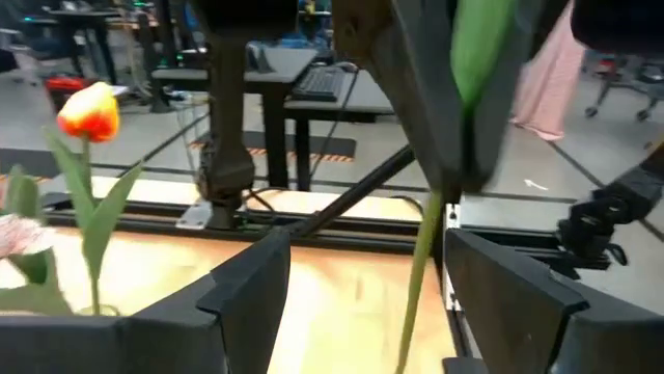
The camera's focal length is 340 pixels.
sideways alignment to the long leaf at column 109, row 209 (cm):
left 20.6
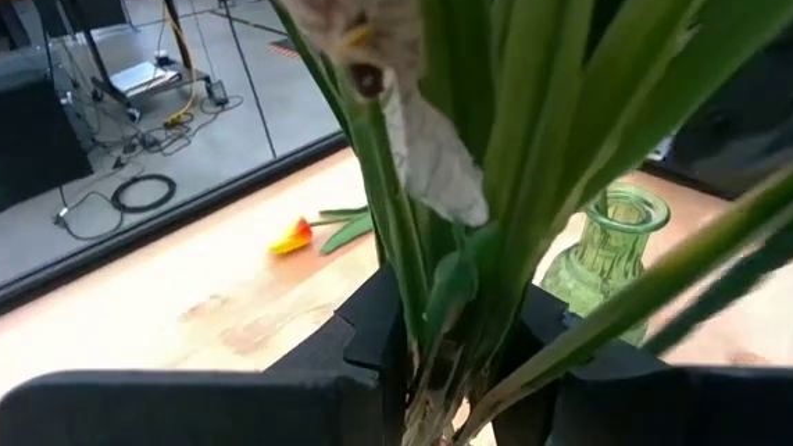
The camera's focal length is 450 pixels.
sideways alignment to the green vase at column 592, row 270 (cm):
right 12.0
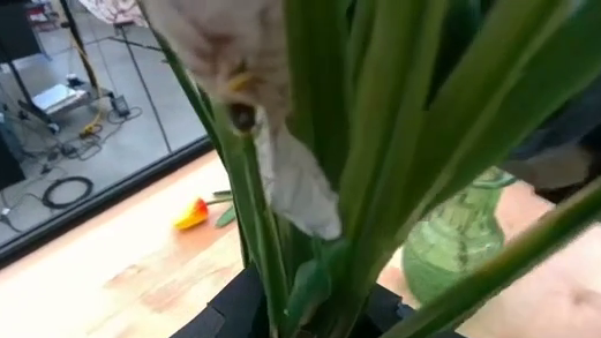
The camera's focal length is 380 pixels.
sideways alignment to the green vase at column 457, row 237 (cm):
right 14.3
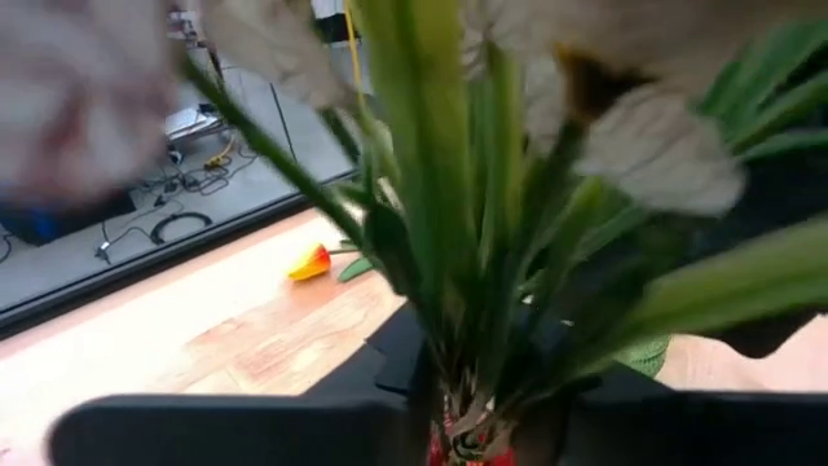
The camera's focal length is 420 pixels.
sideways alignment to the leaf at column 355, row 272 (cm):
left 7.4
